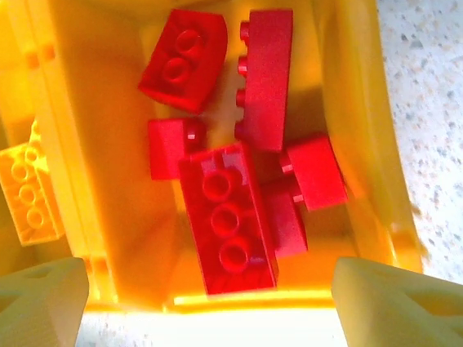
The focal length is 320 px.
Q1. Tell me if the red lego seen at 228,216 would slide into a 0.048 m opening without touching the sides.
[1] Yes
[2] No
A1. 1

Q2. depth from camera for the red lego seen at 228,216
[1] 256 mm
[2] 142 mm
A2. 2

